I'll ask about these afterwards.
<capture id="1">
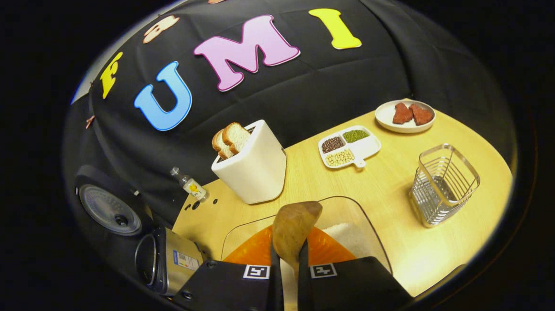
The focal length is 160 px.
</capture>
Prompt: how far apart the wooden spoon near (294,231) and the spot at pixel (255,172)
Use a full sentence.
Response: From the wooden spoon near (294,231) to the spot at pixel (255,172) it is 24.5 centimetres.

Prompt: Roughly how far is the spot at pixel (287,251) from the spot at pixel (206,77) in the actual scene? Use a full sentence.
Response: Taking depth into account, the spot at pixel (287,251) and the spot at pixel (206,77) are 64.6 centimetres apart.

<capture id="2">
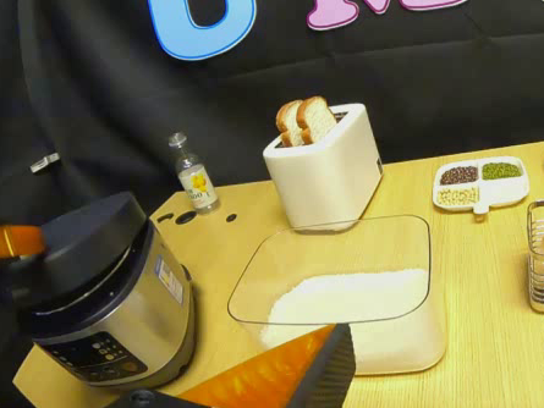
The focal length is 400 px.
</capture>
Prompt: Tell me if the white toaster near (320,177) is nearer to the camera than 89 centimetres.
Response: Yes.

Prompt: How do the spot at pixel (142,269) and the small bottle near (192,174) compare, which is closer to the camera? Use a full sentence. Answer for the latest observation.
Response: Of the spot at pixel (142,269) and the small bottle near (192,174), the shallower in depth is the spot at pixel (142,269).

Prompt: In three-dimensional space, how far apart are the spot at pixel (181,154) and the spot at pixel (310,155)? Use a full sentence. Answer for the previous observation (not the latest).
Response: The distance of the spot at pixel (181,154) from the spot at pixel (310,155) is about 59.2 centimetres.

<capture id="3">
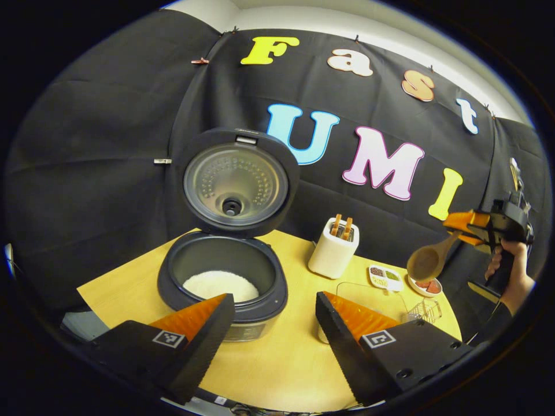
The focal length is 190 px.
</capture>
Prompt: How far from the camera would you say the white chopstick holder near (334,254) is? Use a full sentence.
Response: The range from the camera to the white chopstick holder near (334,254) is 55.1 centimetres.

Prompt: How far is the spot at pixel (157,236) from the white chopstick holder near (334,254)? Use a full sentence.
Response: The distance separating the spot at pixel (157,236) and the white chopstick holder near (334,254) is roughly 98.1 centimetres.

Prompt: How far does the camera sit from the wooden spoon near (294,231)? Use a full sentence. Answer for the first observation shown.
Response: The wooden spoon near (294,231) lies at roughly 9.0 centimetres from the camera.

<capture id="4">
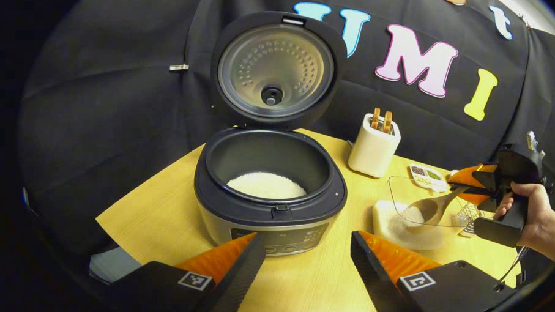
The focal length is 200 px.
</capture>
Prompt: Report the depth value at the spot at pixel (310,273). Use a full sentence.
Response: Judging by eye, the spot at pixel (310,273) is 28.4 centimetres from the camera.

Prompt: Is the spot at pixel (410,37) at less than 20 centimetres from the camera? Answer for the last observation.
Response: No.

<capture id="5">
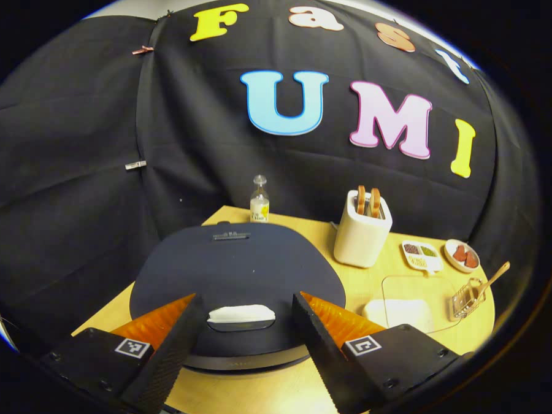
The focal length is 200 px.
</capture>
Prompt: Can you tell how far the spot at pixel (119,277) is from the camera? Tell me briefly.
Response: The spot at pixel (119,277) sits 64.2 centimetres from the camera.

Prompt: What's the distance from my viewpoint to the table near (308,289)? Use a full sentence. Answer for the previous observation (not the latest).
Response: The picture puts the table near (308,289) at a depth of 25.2 centimetres.

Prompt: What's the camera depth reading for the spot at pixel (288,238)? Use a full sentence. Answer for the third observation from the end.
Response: The camera's distance to the spot at pixel (288,238) comes out to 81.1 centimetres.

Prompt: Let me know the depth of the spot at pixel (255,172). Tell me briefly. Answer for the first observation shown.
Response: The spot at pixel (255,172) sits 32.7 centimetres from the camera.

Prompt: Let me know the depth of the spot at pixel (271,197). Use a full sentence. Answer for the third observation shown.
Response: Seen from the camera, the spot at pixel (271,197) lies at a depth of 38.7 centimetres.

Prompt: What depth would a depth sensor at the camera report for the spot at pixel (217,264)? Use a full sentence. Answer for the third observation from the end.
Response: The camera is separated from the spot at pixel (217,264) by 41.8 centimetres.

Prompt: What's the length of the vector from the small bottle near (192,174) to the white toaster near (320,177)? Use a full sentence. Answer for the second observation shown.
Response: distance from the small bottle near (192,174) to the white toaster near (320,177) is roughly 34.4 centimetres

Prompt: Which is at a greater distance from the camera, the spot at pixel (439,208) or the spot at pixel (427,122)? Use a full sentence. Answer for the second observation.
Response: Of the spot at pixel (439,208) and the spot at pixel (427,122), the more distant from the viewpoint is the spot at pixel (427,122).

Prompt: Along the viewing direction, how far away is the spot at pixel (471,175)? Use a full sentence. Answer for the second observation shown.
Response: Seen from the camera, the spot at pixel (471,175) lies at a depth of 59.7 centimetres.

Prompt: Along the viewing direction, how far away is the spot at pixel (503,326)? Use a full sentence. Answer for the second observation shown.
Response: The spot at pixel (503,326) is at a depth of 32.9 centimetres.

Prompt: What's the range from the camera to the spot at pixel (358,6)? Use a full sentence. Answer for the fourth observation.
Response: The camera's distance to the spot at pixel (358,6) comes out to 54.1 centimetres.

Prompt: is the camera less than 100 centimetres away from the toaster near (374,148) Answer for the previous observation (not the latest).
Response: Yes.

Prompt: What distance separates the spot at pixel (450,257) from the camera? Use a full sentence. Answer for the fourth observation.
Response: The range from the camera to the spot at pixel (450,257) is 27.1 centimetres.

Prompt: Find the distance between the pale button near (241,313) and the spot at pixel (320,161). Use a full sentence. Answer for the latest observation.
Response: The pale button near (241,313) and the spot at pixel (320,161) sit about 67.3 centimetres from each other.

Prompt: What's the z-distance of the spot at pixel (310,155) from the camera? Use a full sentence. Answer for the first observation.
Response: The depth at the spot at pixel (310,155) is 45.8 centimetres.

